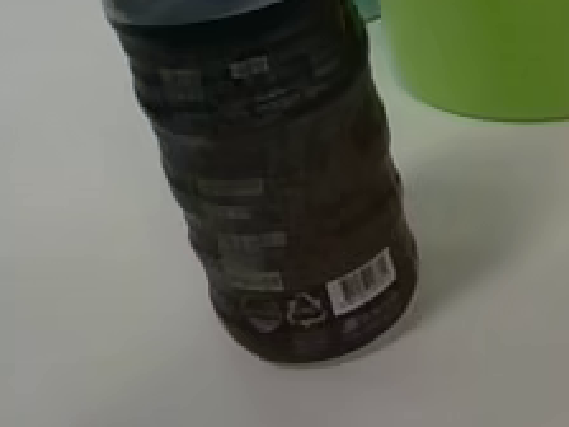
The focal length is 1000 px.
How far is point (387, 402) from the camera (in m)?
0.29
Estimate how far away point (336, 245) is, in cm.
28.8
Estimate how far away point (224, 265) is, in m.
0.29
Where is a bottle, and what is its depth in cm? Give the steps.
Location: (242, 34)
Endpoints: (135, 79), (352, 0)
Span in pixels = sqrt((352 - 135)^2 + (79 - 0)^2) = 231 px
Real span: about 6.2 cm
Distance = focal length * real span / span in pixels = 1000 * 6.2 / 231 = 26.8 cm
